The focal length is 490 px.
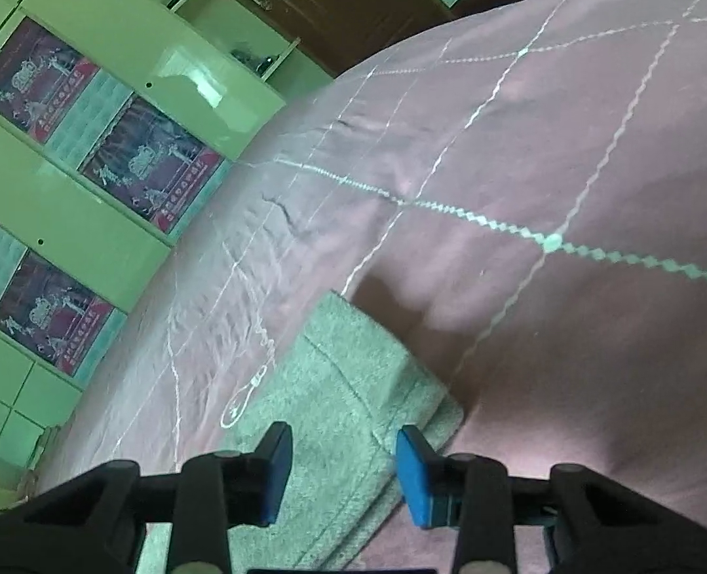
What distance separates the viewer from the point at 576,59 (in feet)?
0.919

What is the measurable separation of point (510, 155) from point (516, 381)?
0.502 ft

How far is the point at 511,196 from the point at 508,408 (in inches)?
4.95

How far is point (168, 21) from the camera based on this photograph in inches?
69.25

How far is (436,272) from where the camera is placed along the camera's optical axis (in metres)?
0.262

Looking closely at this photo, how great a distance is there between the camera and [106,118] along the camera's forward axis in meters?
1.769

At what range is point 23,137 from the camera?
64.45 inches

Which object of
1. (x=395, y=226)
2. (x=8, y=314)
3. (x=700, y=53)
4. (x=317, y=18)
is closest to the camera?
(x=700, y=53)

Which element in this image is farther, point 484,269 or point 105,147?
point 105,147

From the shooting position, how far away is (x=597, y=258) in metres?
0.180

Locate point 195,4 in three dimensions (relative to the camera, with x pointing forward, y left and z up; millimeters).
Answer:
(1949, 734, 1357)

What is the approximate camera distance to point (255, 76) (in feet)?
6.482

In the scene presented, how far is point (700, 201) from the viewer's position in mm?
152

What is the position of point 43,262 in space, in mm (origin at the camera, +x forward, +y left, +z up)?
(1795, 1328, 131)

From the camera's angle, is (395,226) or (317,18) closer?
(395,226)

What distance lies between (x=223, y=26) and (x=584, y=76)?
2356 mm

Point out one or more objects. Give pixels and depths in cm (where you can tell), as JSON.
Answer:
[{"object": "bed", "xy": [618, 204], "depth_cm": 18.7}, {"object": "pants", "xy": [349, 387]}]

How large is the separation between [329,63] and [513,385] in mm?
2664
